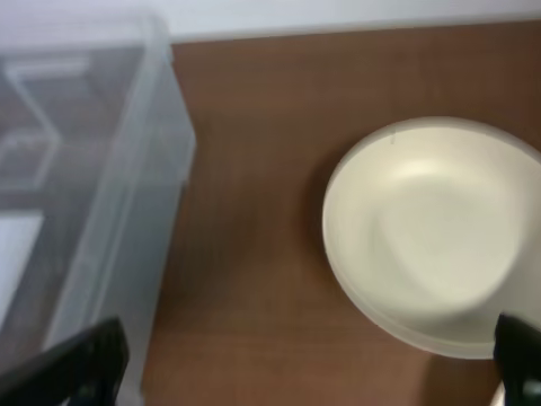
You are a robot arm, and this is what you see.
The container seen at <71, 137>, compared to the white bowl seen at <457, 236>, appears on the left side in the image.
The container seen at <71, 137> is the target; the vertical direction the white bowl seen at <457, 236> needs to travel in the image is up.
